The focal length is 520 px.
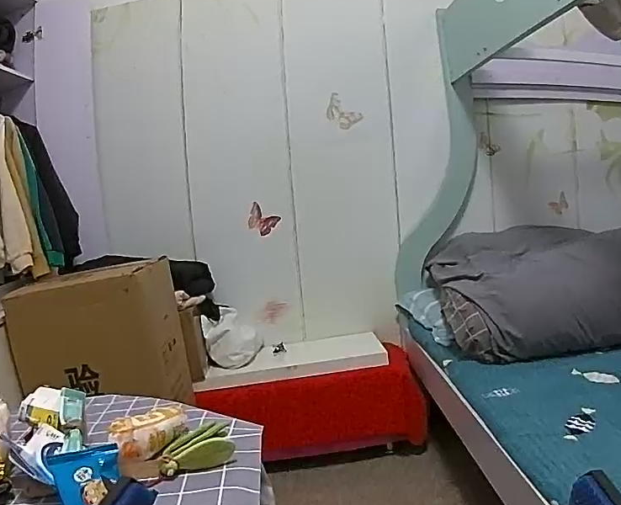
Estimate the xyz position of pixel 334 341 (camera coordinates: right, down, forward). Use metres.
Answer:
(0.092, 0.342, 1.984)

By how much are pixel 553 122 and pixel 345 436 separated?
1536 millimetres

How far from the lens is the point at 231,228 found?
200.2cm

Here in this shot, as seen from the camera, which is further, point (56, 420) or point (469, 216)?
point (469, 216)

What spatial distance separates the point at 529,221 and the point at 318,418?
117.8 centimetres

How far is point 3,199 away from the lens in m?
1.420

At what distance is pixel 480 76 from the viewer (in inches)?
75.85

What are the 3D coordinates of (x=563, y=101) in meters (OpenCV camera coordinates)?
(1.057, -0.687, 1.980)

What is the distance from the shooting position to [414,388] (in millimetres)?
1713

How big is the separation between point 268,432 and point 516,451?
99.4cm

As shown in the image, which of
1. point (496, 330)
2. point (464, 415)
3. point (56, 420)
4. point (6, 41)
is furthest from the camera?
point (6, 41)

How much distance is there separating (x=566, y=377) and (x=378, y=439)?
753 millimetres

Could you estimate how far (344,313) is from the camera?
2050 mm

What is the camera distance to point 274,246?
2.016 m

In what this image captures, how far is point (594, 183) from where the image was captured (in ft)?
6.621

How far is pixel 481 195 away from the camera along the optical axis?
2016 mm

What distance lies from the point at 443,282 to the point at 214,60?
1222 millimetres

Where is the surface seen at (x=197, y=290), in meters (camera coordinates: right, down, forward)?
(-0.412, 0.131, 1.855)

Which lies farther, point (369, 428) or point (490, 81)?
point (490, 81)

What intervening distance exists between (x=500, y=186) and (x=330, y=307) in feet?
2.797

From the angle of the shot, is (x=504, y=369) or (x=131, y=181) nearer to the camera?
(x=504, y=369)

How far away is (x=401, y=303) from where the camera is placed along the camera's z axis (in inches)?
78.04

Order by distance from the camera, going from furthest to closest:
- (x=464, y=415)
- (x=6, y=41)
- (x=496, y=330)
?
(x=6, y=41)
(x=496, y=330)
(x=464, y=415)
